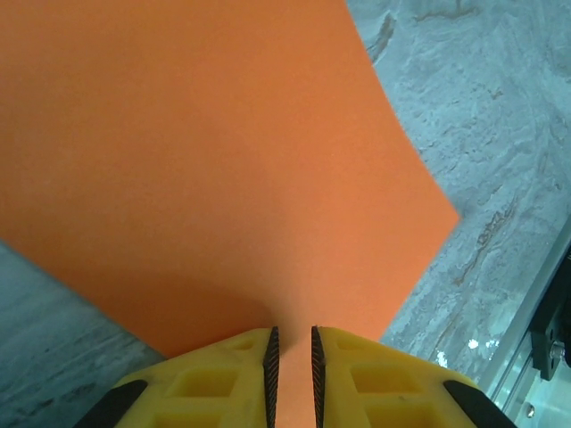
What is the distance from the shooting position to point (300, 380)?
0.105 m

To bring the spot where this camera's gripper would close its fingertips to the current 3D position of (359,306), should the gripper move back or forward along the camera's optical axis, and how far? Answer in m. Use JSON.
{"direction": "forward", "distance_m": 0.026}

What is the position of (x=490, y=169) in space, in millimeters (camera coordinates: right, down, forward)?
(99, -22, 171)

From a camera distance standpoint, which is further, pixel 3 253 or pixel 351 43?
pixel 351 43

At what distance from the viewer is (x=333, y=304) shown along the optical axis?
0.359 ft

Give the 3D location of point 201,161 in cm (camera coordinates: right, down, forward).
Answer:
(-1.9, -1.1, 7.5)

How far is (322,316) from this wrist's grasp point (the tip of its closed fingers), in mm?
17

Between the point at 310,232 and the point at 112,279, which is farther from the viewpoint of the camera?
the point at 310,232

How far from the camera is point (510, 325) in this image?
0.227 meters

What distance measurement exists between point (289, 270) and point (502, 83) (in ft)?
0.479

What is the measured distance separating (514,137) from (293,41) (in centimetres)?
15.4

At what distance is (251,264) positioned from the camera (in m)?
0.088

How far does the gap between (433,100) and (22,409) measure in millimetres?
144

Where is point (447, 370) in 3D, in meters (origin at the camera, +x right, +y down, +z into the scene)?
(0.030, 0.029, 0.066)

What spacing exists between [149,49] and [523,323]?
28.3 cm

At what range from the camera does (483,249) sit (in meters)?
0.178

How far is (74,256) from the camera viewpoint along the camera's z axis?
0.205 ft

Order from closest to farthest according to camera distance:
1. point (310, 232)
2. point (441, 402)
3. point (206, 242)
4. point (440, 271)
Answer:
point (441, 402) → point (206, 242) → point (310, 232) → point (440, 271)

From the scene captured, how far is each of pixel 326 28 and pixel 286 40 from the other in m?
0.014

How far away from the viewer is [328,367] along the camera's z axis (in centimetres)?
6.6

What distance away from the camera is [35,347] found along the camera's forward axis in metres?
0.061

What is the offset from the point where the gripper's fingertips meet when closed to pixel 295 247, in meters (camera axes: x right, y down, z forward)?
(0.000, -0.026, 0.003)

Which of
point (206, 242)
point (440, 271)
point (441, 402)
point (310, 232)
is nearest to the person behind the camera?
point (441, 402)

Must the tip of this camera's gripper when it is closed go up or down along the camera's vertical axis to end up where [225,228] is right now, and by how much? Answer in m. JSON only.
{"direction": "up", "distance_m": 0.032}

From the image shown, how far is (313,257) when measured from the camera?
0.101 meters

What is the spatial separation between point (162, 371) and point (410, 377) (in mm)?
46

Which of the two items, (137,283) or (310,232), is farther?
(310,232)
